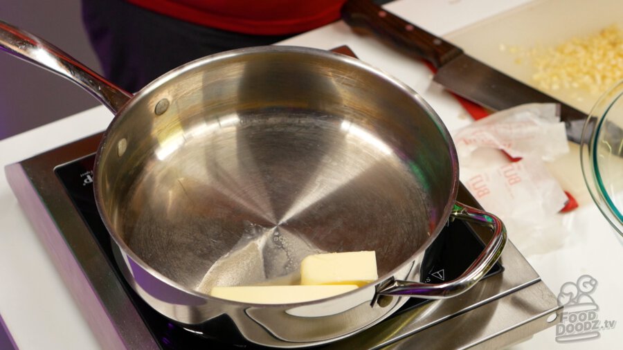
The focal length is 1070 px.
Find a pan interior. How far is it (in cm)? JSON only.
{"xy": [278, 173], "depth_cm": 86.0}
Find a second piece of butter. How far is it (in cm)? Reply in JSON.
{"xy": [339, 268], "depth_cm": 72.9}
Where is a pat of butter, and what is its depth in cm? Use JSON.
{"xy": [279, 292], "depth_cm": 71.6}
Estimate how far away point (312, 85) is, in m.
0.882
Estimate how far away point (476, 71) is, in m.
0.975
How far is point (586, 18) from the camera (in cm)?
107.1
